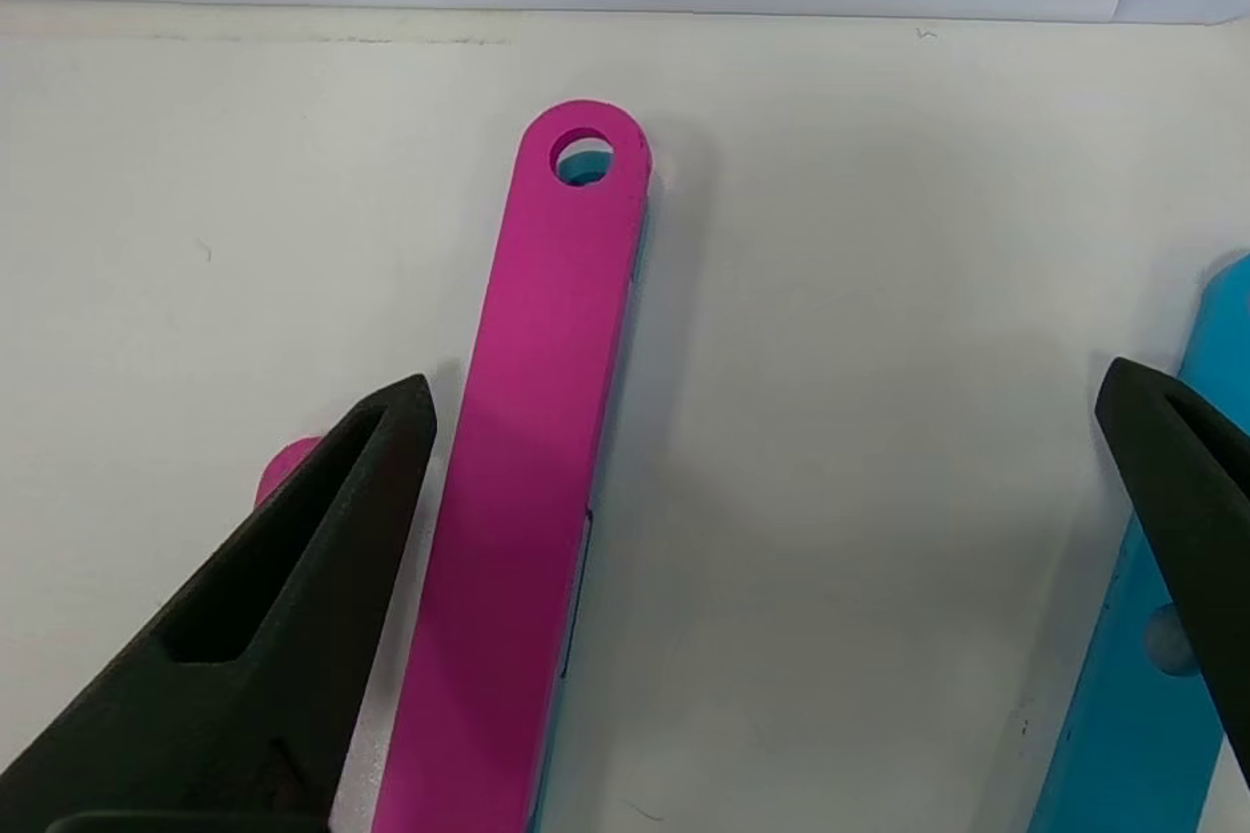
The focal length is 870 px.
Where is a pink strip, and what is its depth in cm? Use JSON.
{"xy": [459, 784], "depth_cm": 11.6}
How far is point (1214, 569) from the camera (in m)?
0.097
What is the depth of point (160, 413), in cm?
14.1
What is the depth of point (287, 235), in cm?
14.5
